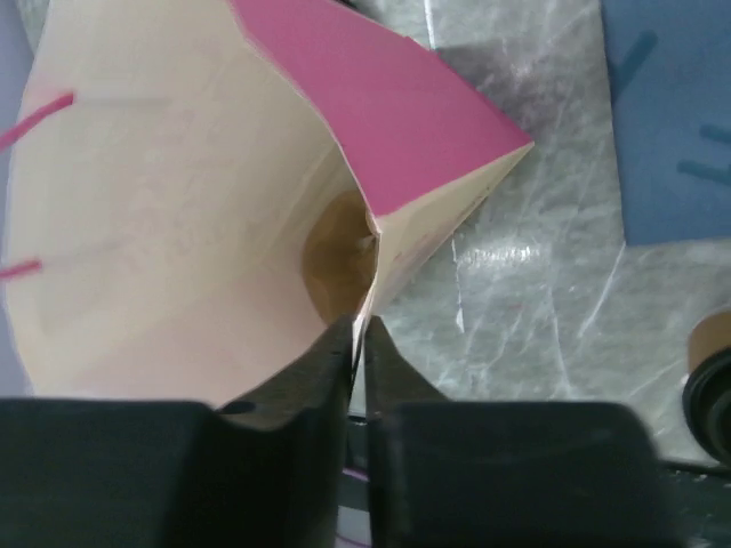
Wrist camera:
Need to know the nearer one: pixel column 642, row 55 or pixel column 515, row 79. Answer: pixel column 642, row 55
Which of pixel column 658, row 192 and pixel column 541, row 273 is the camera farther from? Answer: pixel column 541, row 273
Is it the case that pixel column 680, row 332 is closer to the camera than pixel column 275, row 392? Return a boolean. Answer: false
